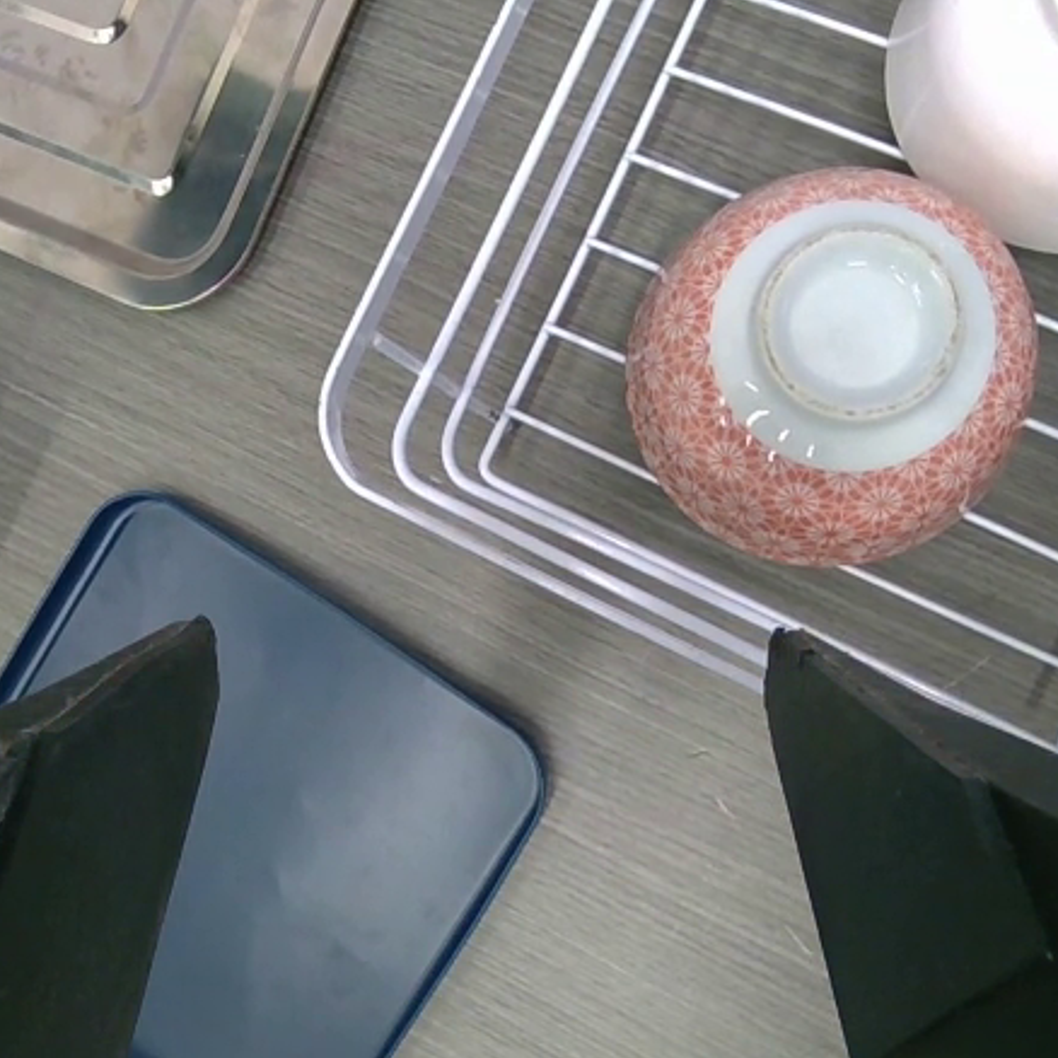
If you cut the photo in half but wanted to keep the blue lid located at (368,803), which half would you throw away, left or right? -> right
If you had to point to where the blue lid isn't, would you point left or right of centre? -> right
